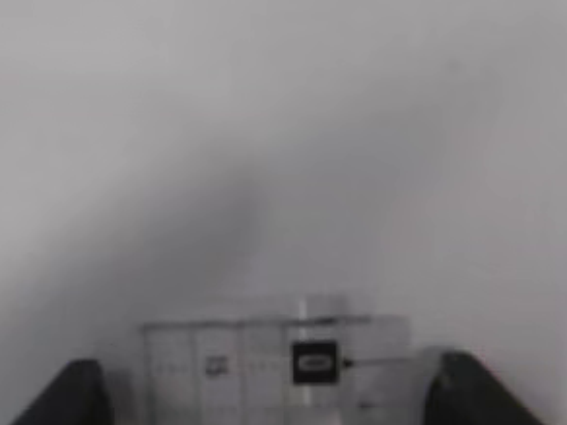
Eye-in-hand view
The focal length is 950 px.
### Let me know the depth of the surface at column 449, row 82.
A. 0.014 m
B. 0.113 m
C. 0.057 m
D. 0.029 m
B

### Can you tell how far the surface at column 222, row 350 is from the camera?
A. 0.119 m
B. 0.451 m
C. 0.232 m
A

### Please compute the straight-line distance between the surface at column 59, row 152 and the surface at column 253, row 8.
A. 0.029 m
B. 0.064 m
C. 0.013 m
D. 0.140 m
A

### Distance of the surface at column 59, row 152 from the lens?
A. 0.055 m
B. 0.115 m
B

